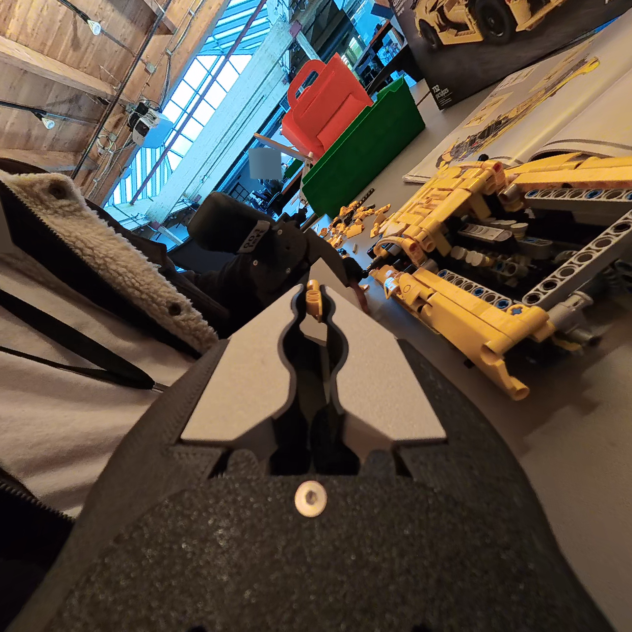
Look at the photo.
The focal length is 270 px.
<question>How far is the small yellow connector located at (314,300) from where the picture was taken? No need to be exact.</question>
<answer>0.13 metres.</answer>
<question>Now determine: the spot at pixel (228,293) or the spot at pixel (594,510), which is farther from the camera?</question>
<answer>The spot at pixel (228,293).</answer>
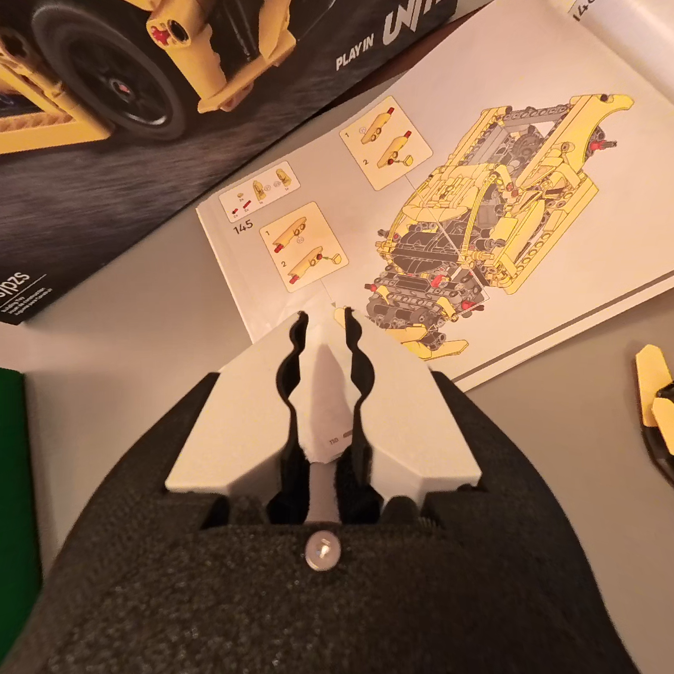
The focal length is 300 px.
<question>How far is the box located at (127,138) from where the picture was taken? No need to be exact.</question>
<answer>0.16 metres.</answer>
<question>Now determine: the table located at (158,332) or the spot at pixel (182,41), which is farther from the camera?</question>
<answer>The table located at (158,332).</answer>
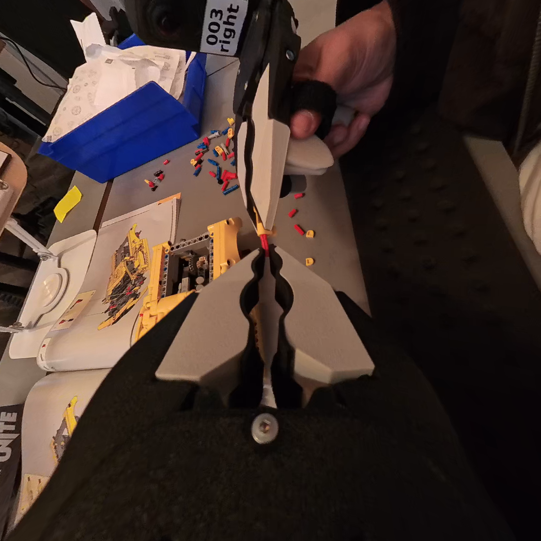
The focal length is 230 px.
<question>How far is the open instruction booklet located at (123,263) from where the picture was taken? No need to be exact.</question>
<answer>0.36 metres.</answer>
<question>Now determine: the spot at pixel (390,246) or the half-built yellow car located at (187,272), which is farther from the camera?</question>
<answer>The half-built yellow car located at (187,272).</answer>
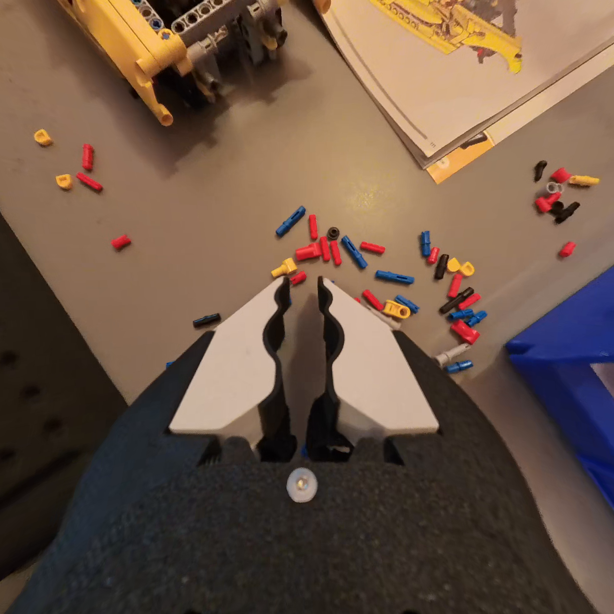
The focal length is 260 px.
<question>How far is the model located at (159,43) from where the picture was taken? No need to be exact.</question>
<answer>0.12 metres.</answer>
